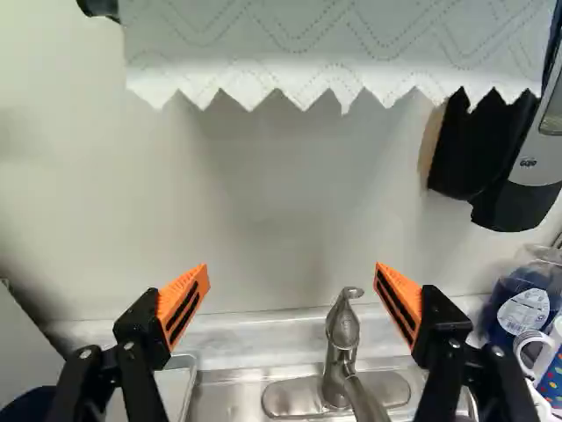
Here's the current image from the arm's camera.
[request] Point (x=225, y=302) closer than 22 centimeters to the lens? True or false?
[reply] False.
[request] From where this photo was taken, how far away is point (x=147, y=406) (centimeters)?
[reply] 8.0 centimeters.
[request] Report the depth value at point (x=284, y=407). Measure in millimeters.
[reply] 356 millimeters.
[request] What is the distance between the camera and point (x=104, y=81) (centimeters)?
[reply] 24.4 centimeters.
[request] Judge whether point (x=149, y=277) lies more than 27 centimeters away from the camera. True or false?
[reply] True.
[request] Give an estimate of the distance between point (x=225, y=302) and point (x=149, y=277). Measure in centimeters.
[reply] 14.2 centimeters.
